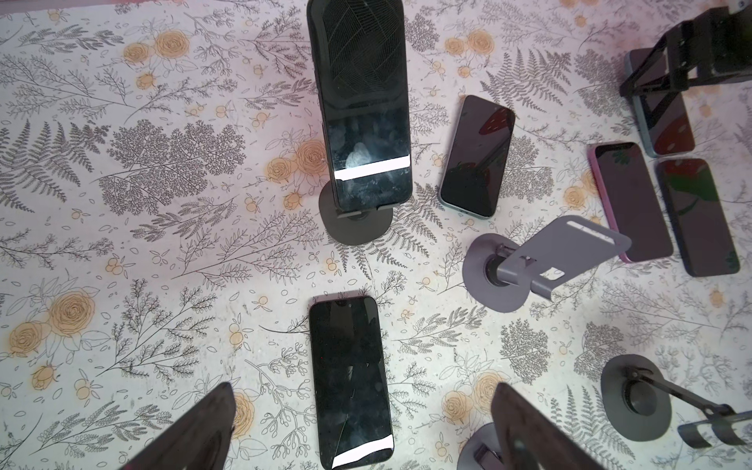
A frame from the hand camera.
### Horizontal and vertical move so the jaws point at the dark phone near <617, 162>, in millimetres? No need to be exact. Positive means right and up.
314, 25

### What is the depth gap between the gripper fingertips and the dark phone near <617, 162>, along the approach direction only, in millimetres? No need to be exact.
274

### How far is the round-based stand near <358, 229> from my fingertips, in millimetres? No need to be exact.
207

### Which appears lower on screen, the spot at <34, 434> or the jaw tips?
the spot at <34, 434>

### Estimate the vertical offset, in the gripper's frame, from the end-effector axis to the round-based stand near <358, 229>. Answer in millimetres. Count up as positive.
-31

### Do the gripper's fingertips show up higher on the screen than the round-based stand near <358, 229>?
no

